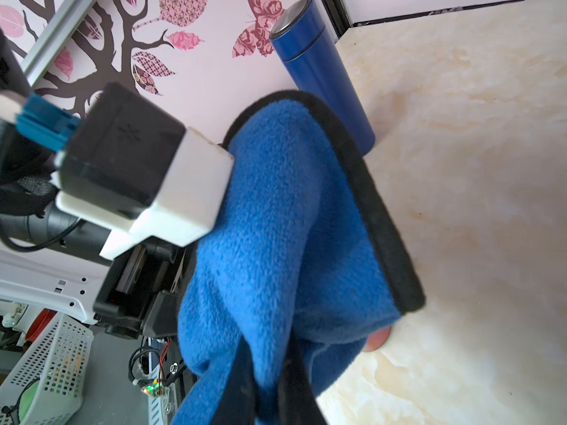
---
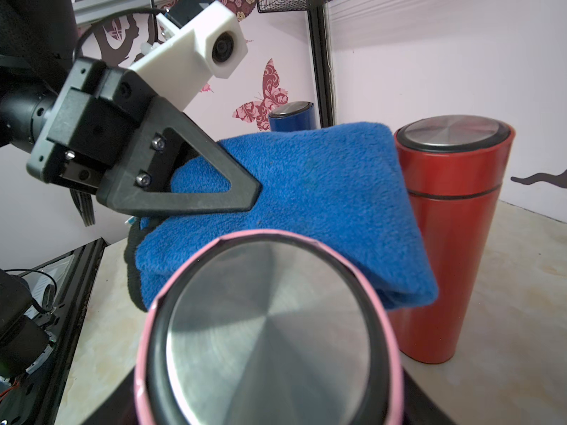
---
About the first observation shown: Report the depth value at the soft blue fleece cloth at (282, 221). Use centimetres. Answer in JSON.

{"answer_cm": 8}

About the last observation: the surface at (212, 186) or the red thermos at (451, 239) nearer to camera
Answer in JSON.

{"answer": "surface at (212, 186)"}

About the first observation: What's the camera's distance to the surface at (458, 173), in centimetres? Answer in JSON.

{"answer_cm": 36}

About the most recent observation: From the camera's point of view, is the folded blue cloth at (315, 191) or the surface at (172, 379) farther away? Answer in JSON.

{"answer": "folded blue cloth at (315, 191)"}

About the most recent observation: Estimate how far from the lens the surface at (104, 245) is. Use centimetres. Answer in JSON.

{"answer_cm": 60}

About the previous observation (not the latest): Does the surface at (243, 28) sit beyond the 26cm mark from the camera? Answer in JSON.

{"answer": true}

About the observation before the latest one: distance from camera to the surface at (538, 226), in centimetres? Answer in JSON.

{"answer_cm": 28}

